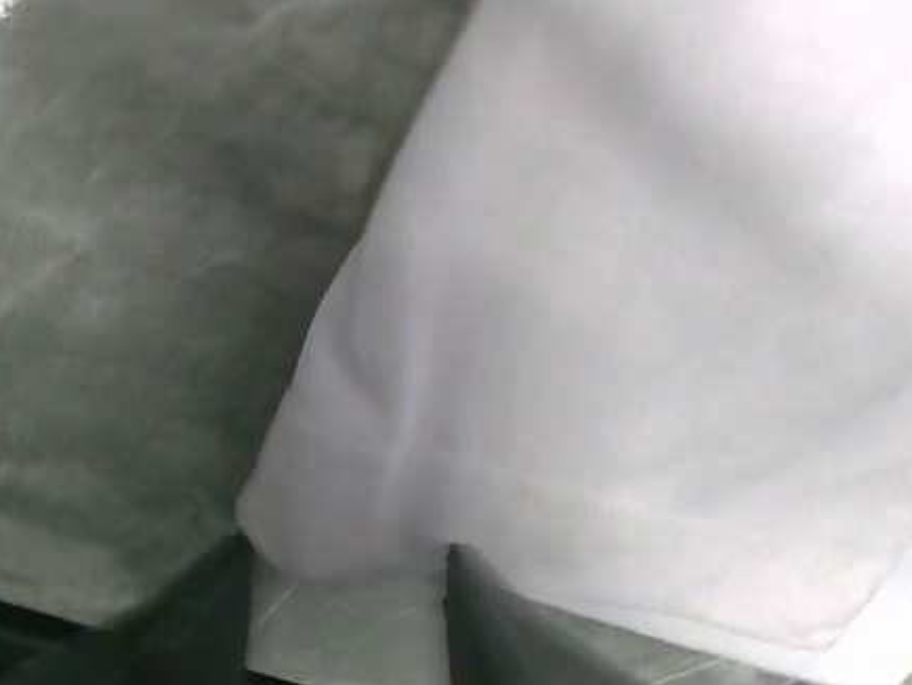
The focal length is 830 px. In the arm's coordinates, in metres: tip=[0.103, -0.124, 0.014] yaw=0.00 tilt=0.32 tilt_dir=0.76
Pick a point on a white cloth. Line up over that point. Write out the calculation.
White cloth: at (684, 330)
Spot straight below the gripper: (337, 521)
Error right in the picture ~ 0.062 m
Error up in the picture ~ 0.036 m
Picture right, in the arm's axes = (cos(yaw), sin(yaw)) = (cos(0.00), sin(0.00)) = (1.000, 0.000)
Picture up, in the arm's axes = (-sin(yaw), cos(yaw)) = (0.000, 1.000)
Move = error right * picture right + error up * picture up = 0.062 * (1.000, 0.000) + 0.036 * (0.000, 1.000) = (0.062, 0.036) m
Target = tip + move = (0.103, -0.124) + (0.062, 0.036) = (0.165, -0.088) m
Length of the move = sqrt(0.062**2 + 0.036**2) = 0.072 m
Lined up to begin with (within 0.02 m)? 0.072 >= 0.02, so no
